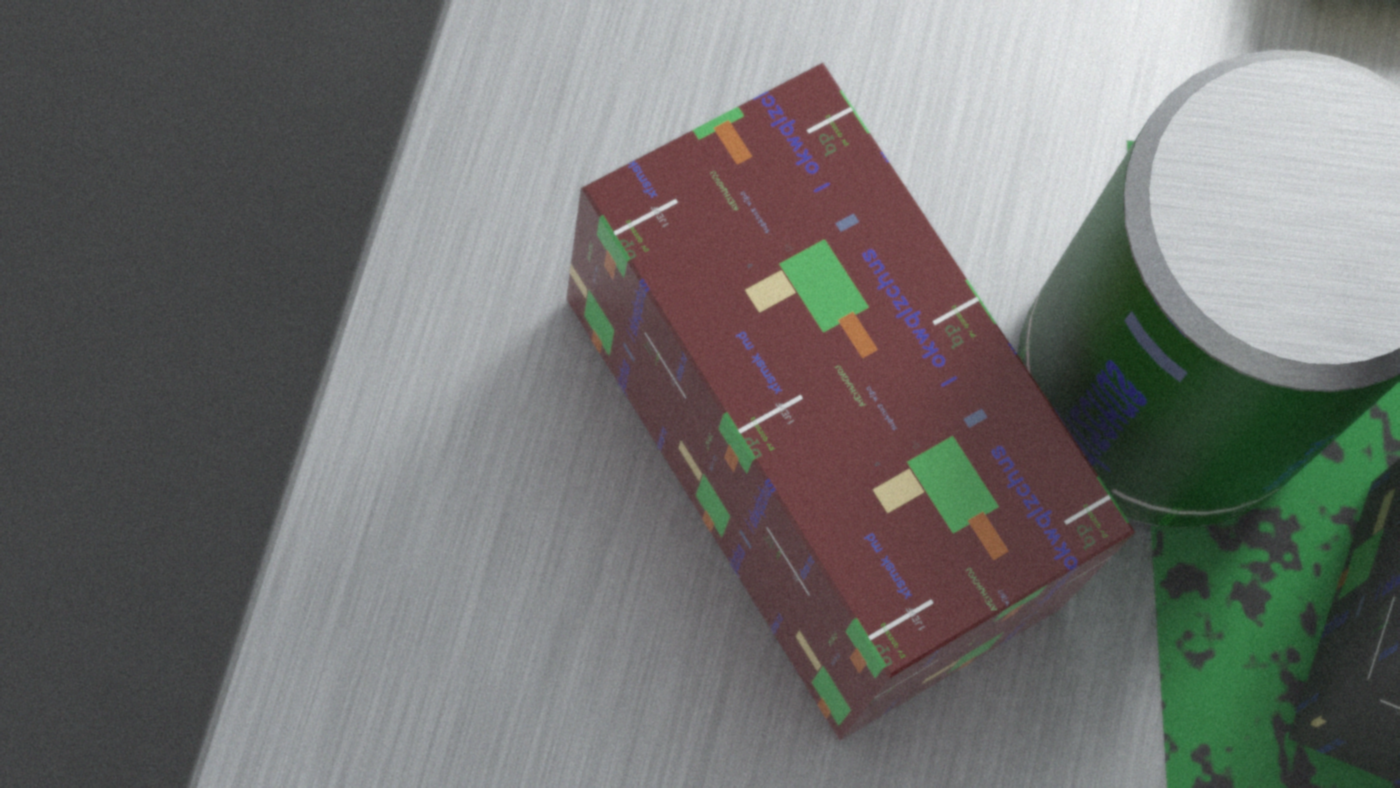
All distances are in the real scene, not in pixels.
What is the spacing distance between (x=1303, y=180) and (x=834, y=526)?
0.385 feet

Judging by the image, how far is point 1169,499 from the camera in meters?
0.573

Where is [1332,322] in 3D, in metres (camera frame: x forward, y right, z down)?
(0.498, 0.125, -0.014)

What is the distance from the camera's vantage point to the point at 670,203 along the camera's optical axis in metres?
0.537

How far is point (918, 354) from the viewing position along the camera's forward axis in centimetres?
53.2

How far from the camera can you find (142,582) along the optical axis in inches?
53.30

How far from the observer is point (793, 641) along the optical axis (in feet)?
1.857

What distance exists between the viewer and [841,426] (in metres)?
0.525

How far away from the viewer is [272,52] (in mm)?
1459

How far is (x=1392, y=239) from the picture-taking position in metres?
0.505

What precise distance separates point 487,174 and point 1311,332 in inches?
8.25

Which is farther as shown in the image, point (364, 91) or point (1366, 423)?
point (364, 91)

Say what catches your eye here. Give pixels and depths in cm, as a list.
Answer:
- box (835,398): 52.7 cm

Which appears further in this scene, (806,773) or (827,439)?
(806,773)

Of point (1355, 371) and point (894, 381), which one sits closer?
point (1355, 371)

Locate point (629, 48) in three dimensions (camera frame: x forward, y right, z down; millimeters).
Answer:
(624, -17, -85)

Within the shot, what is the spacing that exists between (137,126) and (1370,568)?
100.3 cm

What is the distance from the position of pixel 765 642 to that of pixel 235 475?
0.842m
